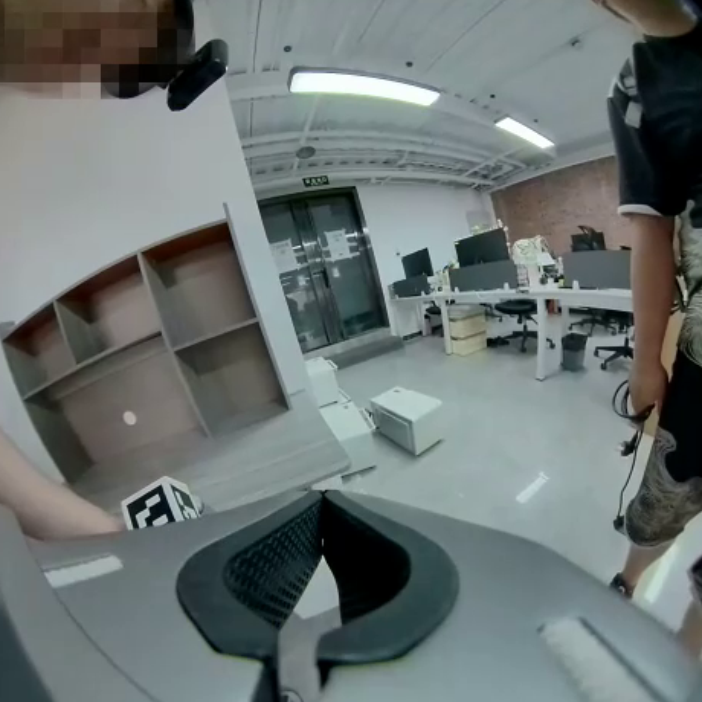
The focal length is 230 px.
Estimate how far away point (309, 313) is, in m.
3.475
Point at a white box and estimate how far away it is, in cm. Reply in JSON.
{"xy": [412, 420], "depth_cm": 121.2}
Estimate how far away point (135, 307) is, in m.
0.575
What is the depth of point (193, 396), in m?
0.585
